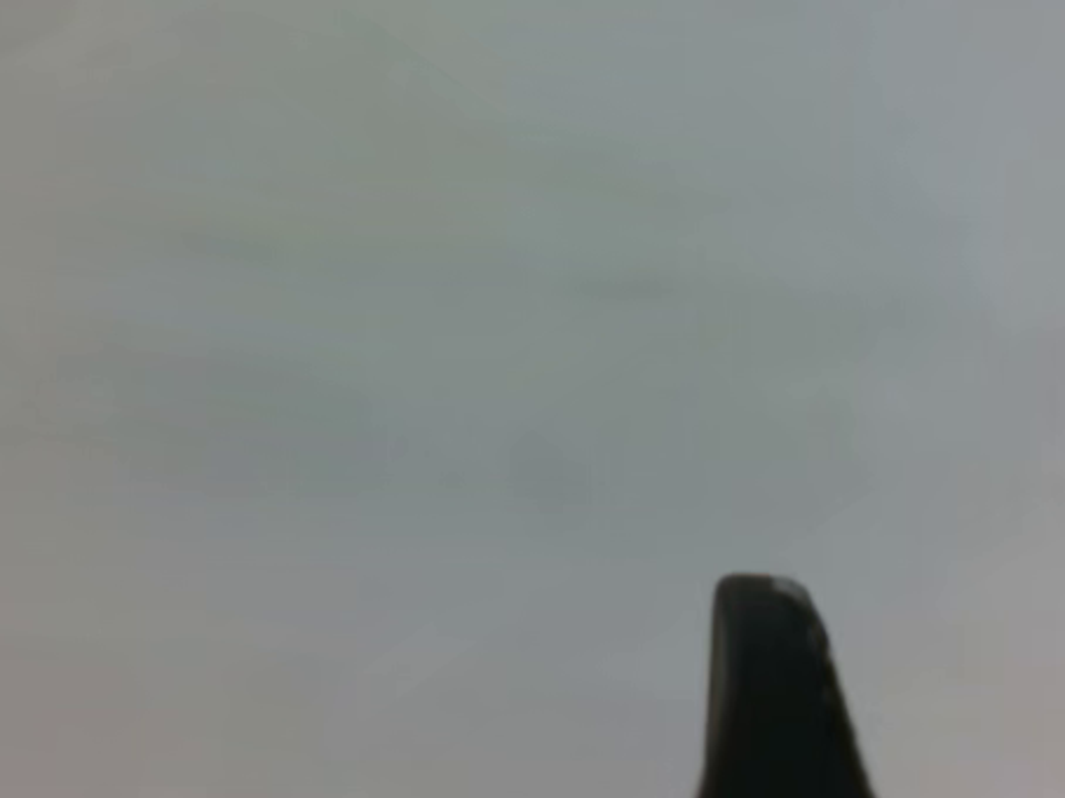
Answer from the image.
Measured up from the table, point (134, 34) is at 0.000 m.
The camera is 0.469 m above the table.
